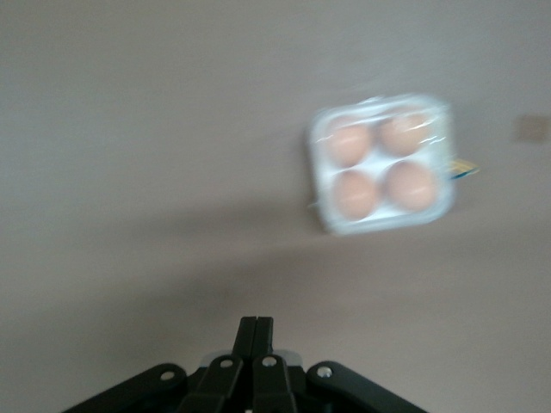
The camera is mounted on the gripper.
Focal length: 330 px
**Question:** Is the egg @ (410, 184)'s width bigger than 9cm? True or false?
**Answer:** False

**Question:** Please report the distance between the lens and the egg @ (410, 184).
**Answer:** I'd say 26.1cm.

